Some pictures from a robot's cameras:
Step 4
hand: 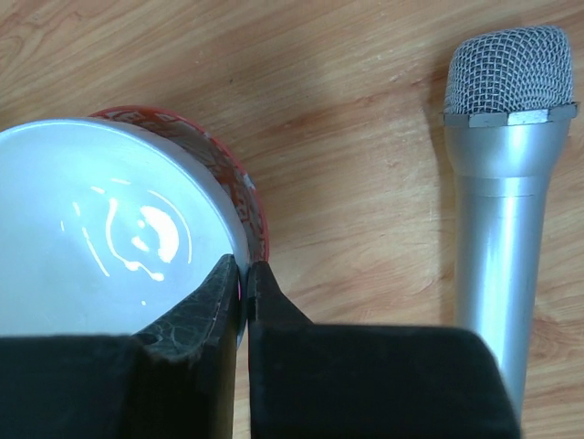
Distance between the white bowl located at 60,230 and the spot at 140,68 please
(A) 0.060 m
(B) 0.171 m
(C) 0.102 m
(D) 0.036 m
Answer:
C
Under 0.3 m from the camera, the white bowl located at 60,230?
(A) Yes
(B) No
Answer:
A
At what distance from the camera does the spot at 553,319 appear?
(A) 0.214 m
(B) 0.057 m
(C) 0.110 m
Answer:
A
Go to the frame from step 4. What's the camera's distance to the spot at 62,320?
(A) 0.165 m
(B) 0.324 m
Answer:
A
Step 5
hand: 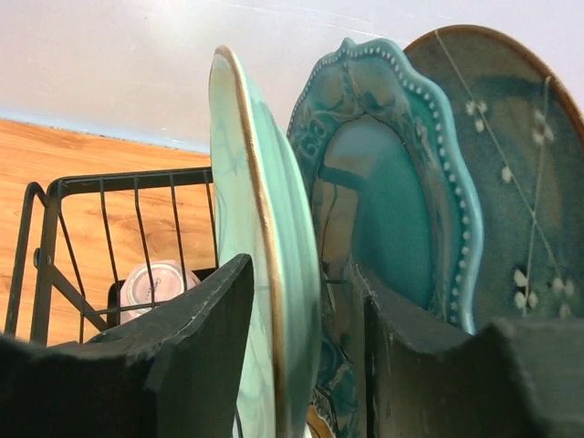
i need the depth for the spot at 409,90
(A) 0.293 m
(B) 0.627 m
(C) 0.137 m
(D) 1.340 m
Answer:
C
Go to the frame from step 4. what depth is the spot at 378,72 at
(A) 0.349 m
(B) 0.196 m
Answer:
B
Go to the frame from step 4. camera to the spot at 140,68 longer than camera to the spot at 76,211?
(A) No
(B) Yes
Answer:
B
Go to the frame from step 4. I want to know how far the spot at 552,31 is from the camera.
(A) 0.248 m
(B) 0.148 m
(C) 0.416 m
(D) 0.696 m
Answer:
B
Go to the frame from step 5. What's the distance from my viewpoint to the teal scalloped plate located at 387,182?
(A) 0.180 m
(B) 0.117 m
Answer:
A
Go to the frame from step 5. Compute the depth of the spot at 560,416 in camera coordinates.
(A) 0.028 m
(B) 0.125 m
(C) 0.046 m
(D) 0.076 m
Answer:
A
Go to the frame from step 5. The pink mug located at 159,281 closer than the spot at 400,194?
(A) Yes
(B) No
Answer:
B
